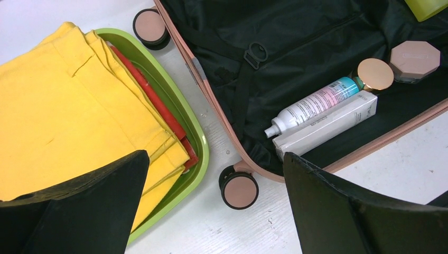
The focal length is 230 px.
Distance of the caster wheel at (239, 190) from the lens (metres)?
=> 0.327 m, roughly.
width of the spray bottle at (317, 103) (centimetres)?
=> Close to 3.4 cm.
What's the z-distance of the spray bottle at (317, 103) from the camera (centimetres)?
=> Somewhere near 34.8 cm.
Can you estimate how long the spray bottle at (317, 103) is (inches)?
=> 6.2 in, roughly.
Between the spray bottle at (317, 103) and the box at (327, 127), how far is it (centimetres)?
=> It comes to 4.4 cm.
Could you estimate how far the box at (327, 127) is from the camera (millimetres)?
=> It's roughly 324 mm from the lens.
